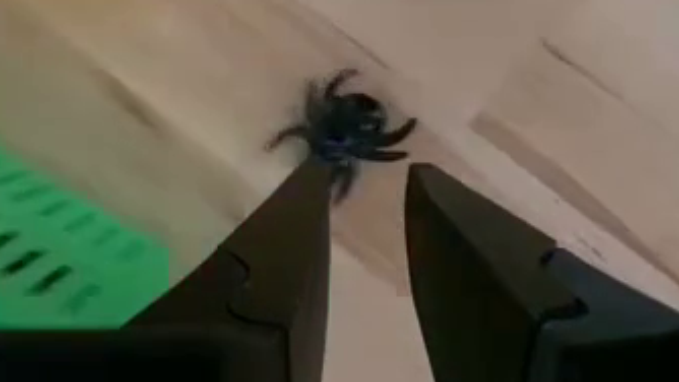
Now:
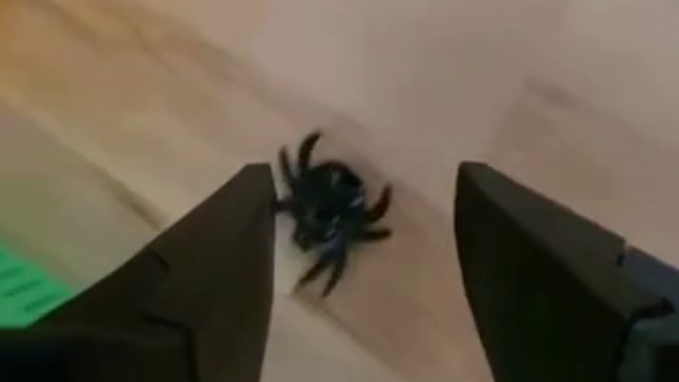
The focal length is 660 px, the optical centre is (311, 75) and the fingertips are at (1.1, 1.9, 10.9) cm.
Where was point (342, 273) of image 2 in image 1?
[349, 190]
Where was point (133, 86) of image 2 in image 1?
out of view
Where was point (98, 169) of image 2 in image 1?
[97, 68]
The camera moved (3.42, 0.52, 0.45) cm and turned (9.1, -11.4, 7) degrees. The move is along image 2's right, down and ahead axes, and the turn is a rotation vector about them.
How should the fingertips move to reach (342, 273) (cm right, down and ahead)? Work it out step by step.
Same point in image 1: (349, 190)
Lens distortion: small
Without the rotation = (349, 190) rotated by (-9.1, 11.4, -7) degrees = (510, 294)
Parallax in x = 510 − 342 = 168 px
Pixels from centre = 510 − 311 = 199 px
Depth = (focal length × move right − pixels from centre × move ahead) / parallax = (660 × 3.42 − 199 × 0.45) / 168 = (2257.2 − 89.55) / 168 = 2167.65 / 168 = 12.9 cm
Right of the camera = (x − centre x) × depth / focal length = (342 − 311) × 12.9 / 660 = 0.6 cm
Down from the camera = (y − centre y) × depth / focal length = (273 − 75) × 12.9 / 660 = 3.9 cm
From the fingertips = (right, down, depth) − fingertips = (0.6, 3.9, 12.9) − (1.1, 1.9, 10.9) = (-0.5, 2.0, 2.0) cm
Between the fingers? no
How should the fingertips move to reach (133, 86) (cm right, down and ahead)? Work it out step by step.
Same point in image 1: out of view, so can't triangulate
Depth ≈ 15.4 cm
Right of the camera = (x − centre x) × depth / focal length = (133 − 311) × 15.4 / 660 = -4.2 cm
Down from the camera = (y − centre y) × depth / focal length = (86 − 75) × 15.4 / 660 = 0.3 cm
From the fingertips = (right, down, depth) − fingertips = (-4.2, 0.3, 15.4) − (1.1, 1.9, 10.9) = (-5.3, -1.6, 4.5) cm
Between the fingers? no
